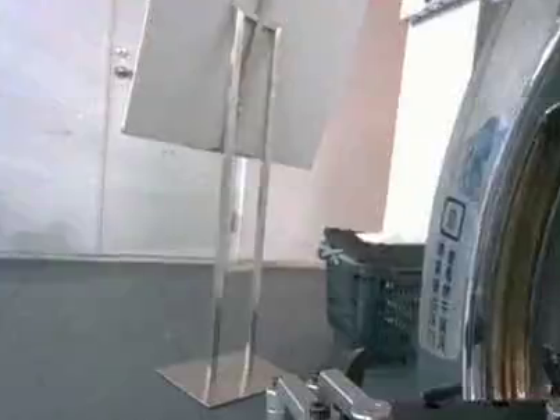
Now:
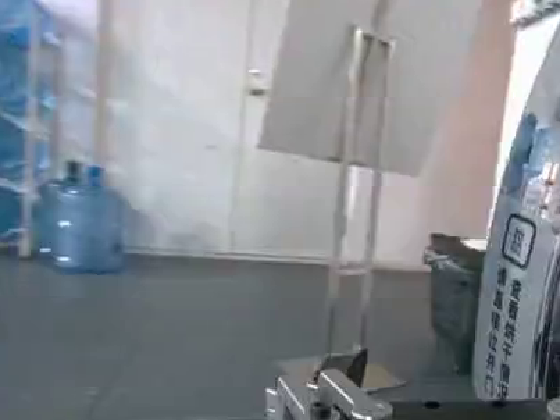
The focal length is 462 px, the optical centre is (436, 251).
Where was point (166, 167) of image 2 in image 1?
[4, 155]
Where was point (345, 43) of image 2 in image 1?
[226, 25]
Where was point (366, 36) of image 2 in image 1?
[248, 20]
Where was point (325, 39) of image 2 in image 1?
[203, 21]
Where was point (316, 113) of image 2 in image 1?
[193, 99]
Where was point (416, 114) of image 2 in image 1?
[304, 106]
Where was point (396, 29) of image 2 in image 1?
[282, 16]
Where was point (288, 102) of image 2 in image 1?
[160, 84]
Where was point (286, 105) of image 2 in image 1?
[158, 87]
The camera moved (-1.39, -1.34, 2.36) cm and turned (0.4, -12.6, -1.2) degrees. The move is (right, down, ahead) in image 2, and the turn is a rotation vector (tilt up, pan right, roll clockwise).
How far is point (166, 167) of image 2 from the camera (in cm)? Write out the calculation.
In image 1: (4, 155)
Lens distortion: too large to triangulate
Depth ≈ 298.6 cm
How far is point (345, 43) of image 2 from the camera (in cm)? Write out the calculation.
In image 1: (226, 25)
Lens distortion: small
With the camera's turn undone = (226, 25) rotated by (-0.4, 12.6, 1.2) degrees = (344, 41)
Disparity in y = 41 - 43 = -2 px, too small to triangulate
Depth ≈ 127.5 cm
